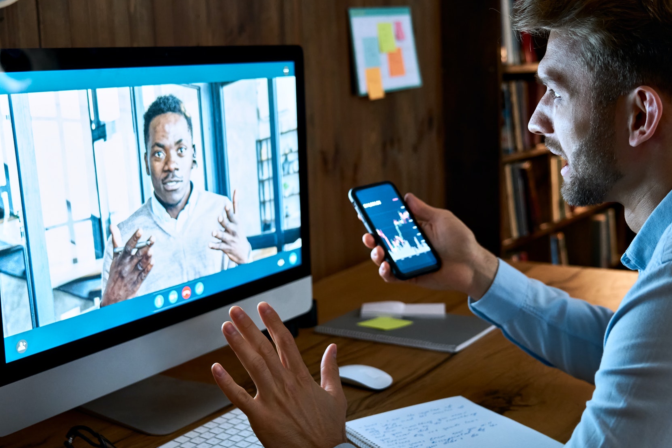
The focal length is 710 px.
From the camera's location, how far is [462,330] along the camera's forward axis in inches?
54.5

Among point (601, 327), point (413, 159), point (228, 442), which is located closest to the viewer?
point (228, 442)

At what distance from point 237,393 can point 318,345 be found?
0.58 meters

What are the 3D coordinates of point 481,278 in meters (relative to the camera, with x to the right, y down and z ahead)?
(0.26, 0.10, 1.25)

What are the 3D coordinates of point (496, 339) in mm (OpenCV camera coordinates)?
(307, 220, 1360)

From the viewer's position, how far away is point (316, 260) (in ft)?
6.18

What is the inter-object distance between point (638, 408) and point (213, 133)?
705 mm

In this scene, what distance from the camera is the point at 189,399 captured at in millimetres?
1115

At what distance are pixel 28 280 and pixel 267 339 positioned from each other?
1.00ft

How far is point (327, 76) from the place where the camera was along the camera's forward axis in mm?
1864

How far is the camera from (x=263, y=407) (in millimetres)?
790

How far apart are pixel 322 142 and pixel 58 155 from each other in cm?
103

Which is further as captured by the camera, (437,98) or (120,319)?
(437,98)

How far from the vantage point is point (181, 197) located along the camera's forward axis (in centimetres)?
104

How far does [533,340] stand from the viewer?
3.91ft

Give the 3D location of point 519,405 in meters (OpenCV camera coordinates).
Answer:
(0.28, 0.27, 1.08)

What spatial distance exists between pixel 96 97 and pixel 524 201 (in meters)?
2.00

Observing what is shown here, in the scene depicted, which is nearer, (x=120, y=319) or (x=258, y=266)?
(x=120, y=319)

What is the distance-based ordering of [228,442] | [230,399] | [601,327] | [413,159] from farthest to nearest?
[413,159]
[601,327]
[228,442]
[230,399]

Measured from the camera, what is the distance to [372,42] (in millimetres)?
1991

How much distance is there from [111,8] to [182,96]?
0.39m

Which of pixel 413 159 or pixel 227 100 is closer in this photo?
pixel 227 100

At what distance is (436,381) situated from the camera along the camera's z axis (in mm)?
1174
